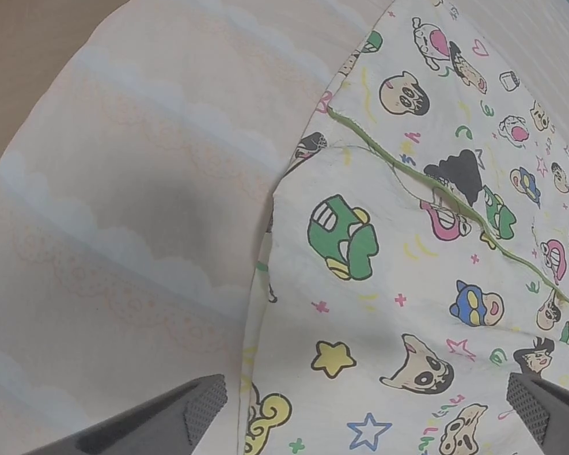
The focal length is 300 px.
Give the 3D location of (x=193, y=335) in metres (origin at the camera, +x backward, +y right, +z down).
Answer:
(-0.134, -0.043, 0.048)

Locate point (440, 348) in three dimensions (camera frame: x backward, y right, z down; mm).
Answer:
(-158, 92, 76)

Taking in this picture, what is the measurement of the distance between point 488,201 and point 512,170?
71 millimetres

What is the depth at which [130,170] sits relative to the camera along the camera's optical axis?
143mm

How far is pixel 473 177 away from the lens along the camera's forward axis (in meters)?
0.188

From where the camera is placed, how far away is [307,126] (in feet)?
0.572

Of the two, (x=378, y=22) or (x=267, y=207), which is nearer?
(x=267, y=207)

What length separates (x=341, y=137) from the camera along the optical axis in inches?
6.91

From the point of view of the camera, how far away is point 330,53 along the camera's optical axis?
0.194 metres

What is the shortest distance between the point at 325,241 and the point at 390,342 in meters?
0.068

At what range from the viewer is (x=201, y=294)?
0.139m

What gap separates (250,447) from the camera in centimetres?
12.7

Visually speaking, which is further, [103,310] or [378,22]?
[378,22]

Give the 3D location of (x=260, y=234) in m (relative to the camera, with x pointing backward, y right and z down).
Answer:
(-0.153, -0.012, 0.004)

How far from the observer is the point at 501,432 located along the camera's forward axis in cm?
16.5

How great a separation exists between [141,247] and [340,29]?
20.1cm

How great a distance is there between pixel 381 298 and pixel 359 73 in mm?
153

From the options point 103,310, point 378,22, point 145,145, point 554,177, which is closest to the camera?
point 103,310

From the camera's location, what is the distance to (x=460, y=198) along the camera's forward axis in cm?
18.3

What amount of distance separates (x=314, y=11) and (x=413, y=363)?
255mm

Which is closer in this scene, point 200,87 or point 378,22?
point 200,87

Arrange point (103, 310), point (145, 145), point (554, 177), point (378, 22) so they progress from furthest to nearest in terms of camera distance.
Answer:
1. point (554, 177)
2. point (378, 22)
3. point (145, 145)
4. point (103, 310)

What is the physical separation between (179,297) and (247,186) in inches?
2.47
